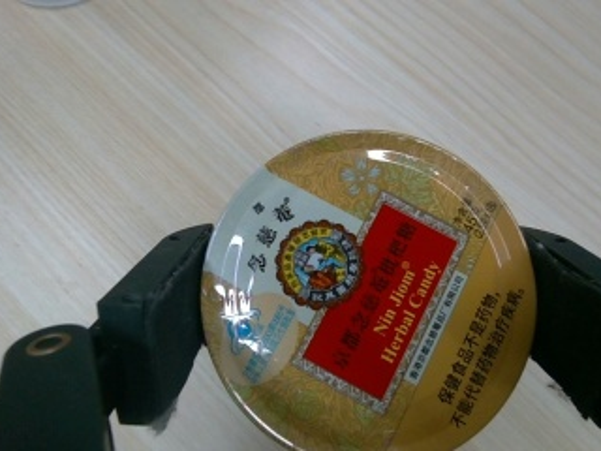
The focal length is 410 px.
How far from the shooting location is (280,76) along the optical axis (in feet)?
0.61

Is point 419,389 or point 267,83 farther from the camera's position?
point 267,83

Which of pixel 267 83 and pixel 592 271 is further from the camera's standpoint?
pixel 267 83

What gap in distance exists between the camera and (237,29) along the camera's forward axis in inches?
7.55

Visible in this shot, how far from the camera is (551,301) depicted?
74 mm

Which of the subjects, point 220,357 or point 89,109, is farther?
point 89,109

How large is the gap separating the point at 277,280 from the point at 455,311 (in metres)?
0.03

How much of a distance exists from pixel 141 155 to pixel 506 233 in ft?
0.48

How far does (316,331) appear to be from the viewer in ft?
0.24

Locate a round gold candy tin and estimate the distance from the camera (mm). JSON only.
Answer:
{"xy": [369, 290], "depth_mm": 74}

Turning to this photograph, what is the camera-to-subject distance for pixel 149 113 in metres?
0.18

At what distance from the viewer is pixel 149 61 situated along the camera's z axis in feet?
0.61

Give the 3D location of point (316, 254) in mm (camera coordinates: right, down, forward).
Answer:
(3, 5, 75)

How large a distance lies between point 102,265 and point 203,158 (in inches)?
2.28

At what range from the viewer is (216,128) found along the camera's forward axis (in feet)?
0.58

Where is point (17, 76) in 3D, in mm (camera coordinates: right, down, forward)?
(-122, -65, 183)

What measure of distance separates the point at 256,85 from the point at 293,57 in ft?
0.07

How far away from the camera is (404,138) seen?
0.252 ft
